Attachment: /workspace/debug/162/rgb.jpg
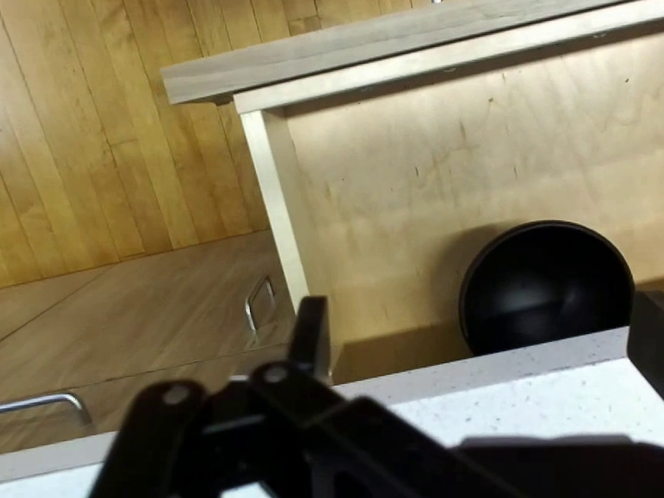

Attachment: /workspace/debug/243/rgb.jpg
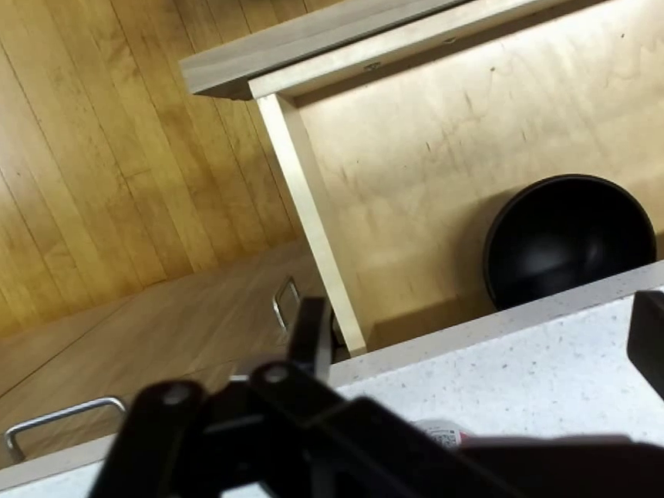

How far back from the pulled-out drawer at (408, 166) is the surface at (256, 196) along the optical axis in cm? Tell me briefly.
Roughly 73.0 centimetres.
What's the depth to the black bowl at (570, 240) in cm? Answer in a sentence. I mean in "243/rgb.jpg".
That's 40.7 centimetres.
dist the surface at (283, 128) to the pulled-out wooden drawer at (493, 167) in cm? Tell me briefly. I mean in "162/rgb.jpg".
Approximately 15.6 centimetres.
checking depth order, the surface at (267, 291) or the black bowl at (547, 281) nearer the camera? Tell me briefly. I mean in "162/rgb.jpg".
The black bowl at (547, 281), I think.
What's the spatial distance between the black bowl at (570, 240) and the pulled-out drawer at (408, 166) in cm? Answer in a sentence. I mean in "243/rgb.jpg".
They're about 13.4 centimetres apart.
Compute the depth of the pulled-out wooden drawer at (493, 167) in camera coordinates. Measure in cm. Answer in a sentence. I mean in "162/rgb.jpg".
Its depth is about 41.5 centimetres.
